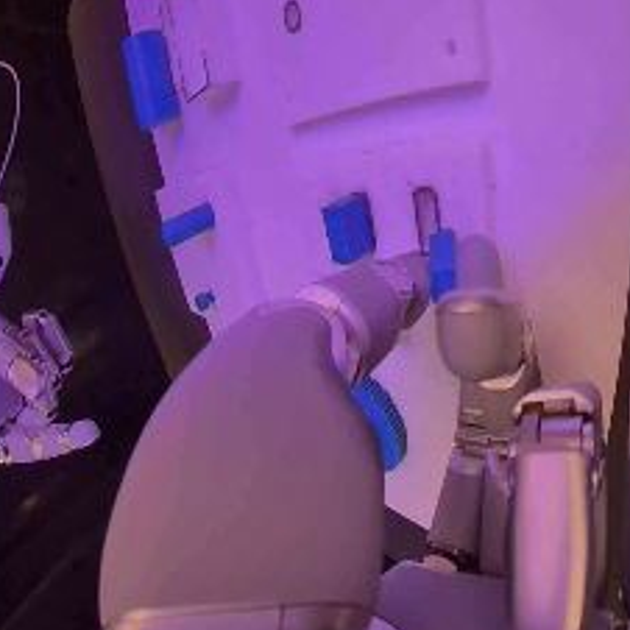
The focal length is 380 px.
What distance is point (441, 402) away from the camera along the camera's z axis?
0.193m

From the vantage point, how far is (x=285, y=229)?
0.243 m

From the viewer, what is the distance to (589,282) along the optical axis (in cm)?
11.2

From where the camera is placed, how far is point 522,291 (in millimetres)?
135

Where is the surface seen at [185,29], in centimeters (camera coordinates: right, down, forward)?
(-9.1, -14.6, 22.2)

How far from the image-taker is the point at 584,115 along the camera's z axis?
95 millimetres

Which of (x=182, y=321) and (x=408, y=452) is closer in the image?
(x=408, y=452)

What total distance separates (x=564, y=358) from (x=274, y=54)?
0.591ft

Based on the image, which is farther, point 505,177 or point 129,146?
point 129,146

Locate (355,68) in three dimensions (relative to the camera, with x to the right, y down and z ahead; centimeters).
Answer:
(1.3, -8.3, 14.8)

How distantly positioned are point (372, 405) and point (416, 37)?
15.6 centimetres

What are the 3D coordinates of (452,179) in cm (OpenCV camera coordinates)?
(5.1, -4.2, 13.6)

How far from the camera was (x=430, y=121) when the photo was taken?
13.9cm

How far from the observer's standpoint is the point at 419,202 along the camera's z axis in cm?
14.9

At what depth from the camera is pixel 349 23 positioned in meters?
0.142

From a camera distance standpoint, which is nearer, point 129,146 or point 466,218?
point 466,218

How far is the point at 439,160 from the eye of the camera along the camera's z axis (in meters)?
0.137

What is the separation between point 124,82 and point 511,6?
1.363 feet

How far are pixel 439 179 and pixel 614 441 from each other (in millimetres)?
116

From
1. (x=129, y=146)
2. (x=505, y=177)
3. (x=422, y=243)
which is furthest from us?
(x=129, y=146)

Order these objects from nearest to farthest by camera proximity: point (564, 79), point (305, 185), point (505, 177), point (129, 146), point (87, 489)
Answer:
point (564, 79), point (505, 177), point (305, 185), point (129, 146), point (87, 489)

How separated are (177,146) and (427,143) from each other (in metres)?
0.255

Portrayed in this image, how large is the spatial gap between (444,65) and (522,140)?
0.035 m
